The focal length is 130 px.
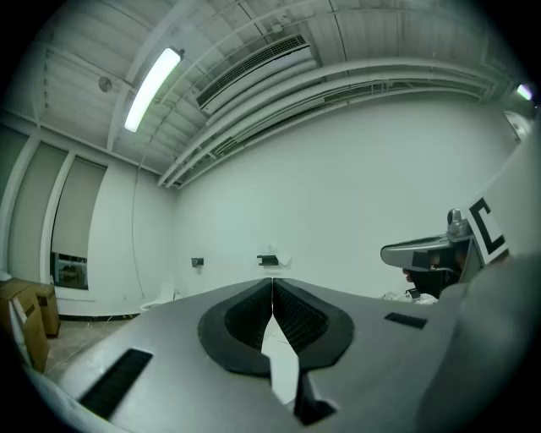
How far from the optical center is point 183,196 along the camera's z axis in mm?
2254

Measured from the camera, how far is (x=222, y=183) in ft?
5.592

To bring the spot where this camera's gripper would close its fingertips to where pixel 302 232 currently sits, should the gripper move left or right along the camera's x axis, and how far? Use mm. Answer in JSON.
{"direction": "right", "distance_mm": 256}

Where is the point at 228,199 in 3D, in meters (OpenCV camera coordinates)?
(-0.542, -0.217, 1.574)

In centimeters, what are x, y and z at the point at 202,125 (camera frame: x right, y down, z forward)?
(-98.4, -129.9, 147.7)

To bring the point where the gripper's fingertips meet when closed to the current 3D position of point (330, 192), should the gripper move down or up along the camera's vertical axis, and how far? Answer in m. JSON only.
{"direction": "up", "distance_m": 0.255}

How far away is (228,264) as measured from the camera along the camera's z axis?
1371 millimetres

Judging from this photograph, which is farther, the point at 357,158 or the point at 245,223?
the point at 245,223

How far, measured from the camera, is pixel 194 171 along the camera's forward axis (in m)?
2.109

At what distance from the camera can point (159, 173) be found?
1924 millimetres

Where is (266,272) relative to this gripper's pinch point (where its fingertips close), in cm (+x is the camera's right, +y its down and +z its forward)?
(-5.0, 47.9, 103.1)

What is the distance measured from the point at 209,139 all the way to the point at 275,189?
3.961 feet

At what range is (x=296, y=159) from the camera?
123.7 cm

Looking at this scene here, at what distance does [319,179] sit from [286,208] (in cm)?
39.9

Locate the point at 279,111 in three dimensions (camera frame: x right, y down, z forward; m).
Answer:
(0.092, -1.190, 1.209)

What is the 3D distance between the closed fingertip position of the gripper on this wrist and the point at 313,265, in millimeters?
983

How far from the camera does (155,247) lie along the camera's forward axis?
179.1 cm

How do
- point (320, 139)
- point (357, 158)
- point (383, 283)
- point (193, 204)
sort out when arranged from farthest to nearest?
point (193, 204) > point (320, 139) > point (357, 158) > point (383, 283)

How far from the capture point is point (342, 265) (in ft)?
2.838

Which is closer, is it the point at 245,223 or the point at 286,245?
the point at 286,245

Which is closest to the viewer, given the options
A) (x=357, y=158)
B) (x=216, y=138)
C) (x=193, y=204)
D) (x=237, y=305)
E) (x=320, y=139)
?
(x=237, y=305)

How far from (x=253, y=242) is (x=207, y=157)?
1.783m

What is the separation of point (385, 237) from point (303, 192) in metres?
0.764

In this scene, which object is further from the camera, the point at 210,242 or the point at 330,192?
the point at 210,242

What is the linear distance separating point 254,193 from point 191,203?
1.362 m

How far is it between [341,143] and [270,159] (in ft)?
2.529

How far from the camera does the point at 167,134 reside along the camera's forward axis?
1.422 metres
